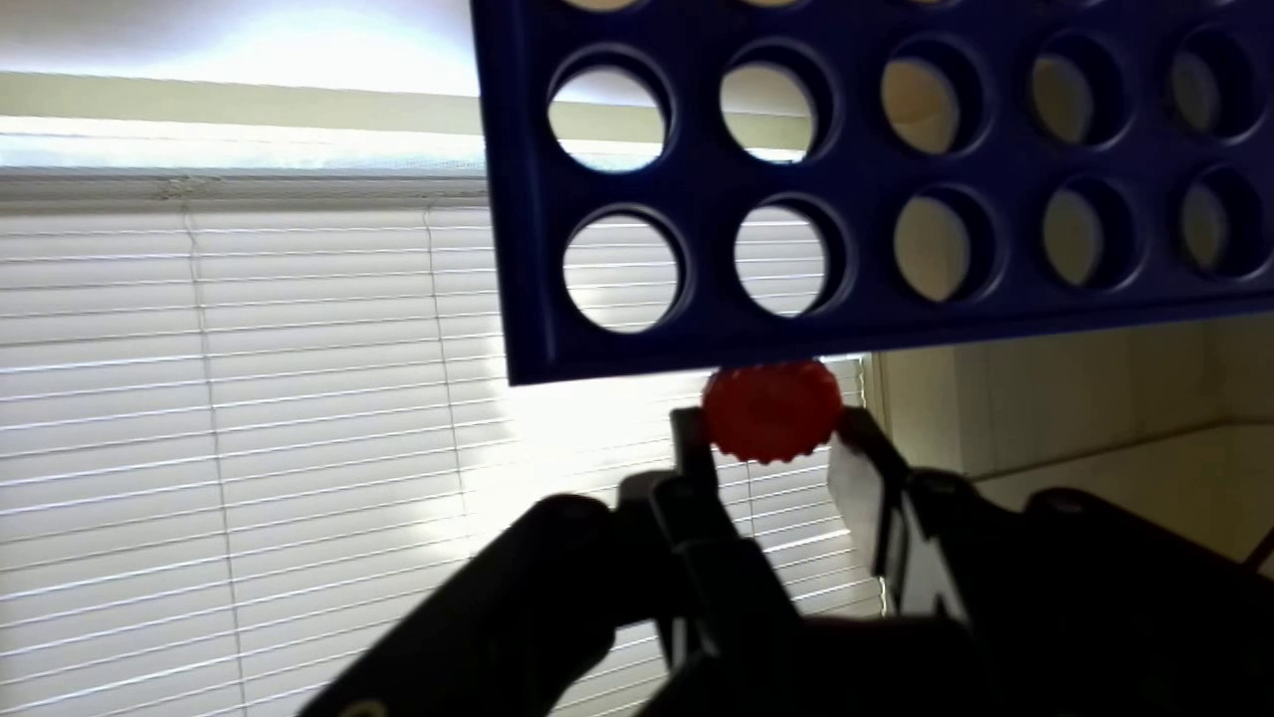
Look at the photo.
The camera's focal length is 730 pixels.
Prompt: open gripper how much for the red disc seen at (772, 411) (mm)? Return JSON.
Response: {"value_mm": 21}

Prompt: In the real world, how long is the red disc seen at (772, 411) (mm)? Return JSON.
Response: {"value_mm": 31}

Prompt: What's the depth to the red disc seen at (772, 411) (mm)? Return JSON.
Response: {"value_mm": 157}

